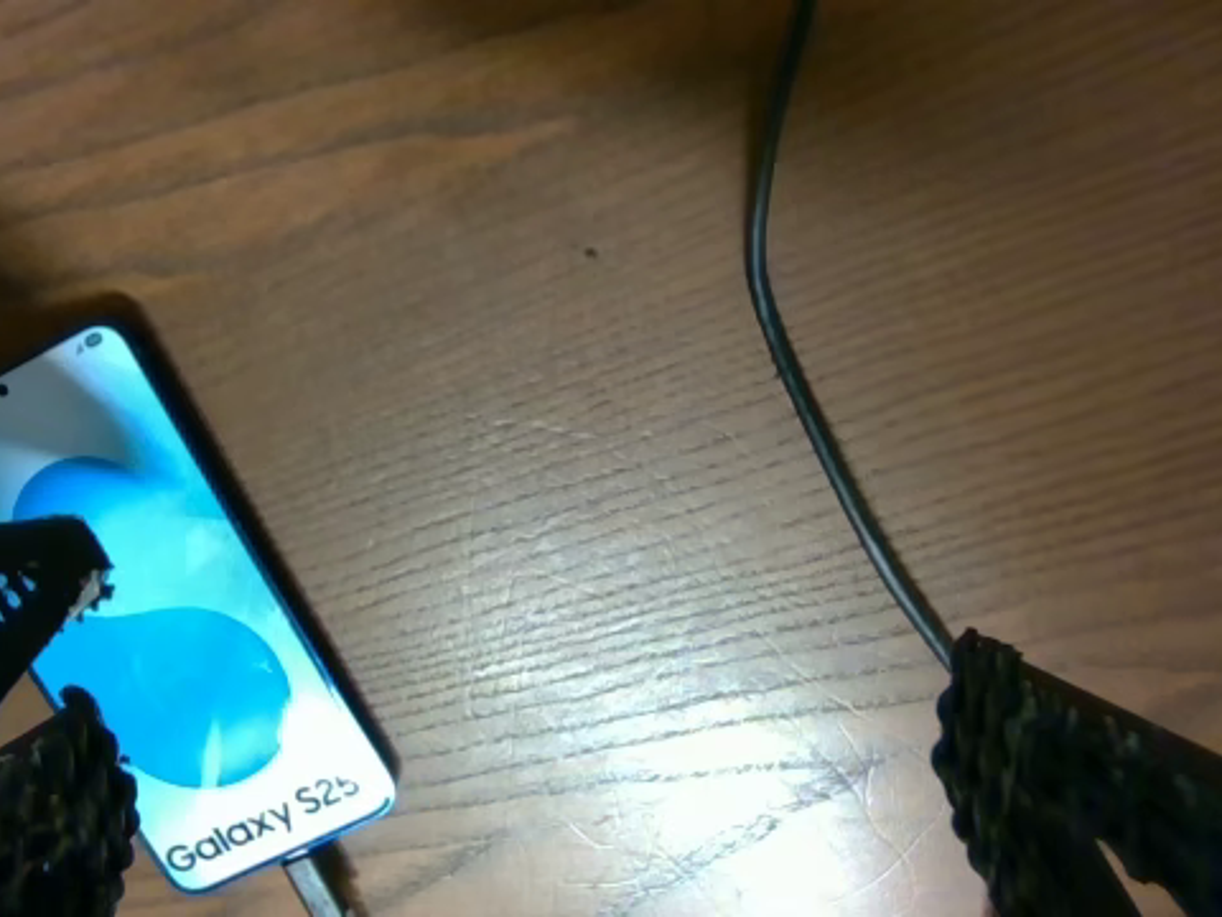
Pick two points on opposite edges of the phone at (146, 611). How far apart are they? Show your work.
Real span ≈ 15.7 cm
Edge pixels: (6, 372), (289, 855)
Span in pixels = √((289 − 6)² + (855 − 372)²) = 560 px
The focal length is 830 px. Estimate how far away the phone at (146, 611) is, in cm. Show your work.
Depth = focal length × real span ÷ span in pixels = 830 × 15.7 ÷ 560 = 23.3 cm
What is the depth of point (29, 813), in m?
0.081
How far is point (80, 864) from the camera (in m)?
0.090
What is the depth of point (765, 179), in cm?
18.9
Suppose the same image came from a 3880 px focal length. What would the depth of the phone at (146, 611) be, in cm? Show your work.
Depth = focal length × real span ÷ span in pixels = 3880 × 15.7 ÷ 560 = 108.8 cm
